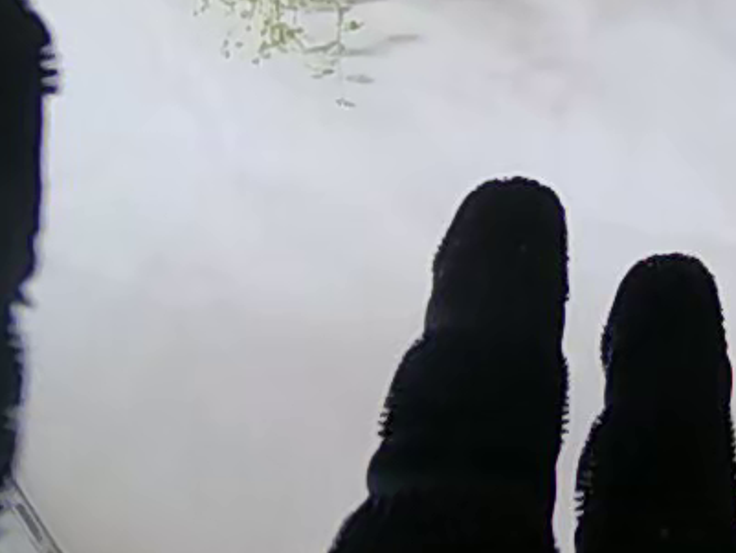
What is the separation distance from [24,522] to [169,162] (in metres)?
0.28

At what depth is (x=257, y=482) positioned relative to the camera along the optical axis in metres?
0.76

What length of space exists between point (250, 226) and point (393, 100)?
0.14m

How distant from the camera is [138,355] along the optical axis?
0.81m

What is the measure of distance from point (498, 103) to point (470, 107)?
21 millimetres

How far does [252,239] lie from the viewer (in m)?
0.79

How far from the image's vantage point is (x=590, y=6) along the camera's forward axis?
68.2 cm

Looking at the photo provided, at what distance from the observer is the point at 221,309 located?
0.79m

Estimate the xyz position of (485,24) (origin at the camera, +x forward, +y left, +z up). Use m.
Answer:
(0.718, -0.085, 0.183)

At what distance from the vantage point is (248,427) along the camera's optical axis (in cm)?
76.7

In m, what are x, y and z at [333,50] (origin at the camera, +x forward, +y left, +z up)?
(0.774, 0.024, 0.172)

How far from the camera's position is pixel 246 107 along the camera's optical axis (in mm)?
801

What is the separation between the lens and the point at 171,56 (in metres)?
0.84

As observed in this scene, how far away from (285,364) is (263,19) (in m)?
0.27

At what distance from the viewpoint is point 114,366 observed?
2.699 feet

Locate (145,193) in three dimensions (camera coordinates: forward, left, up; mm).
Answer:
(832, 164, 67)
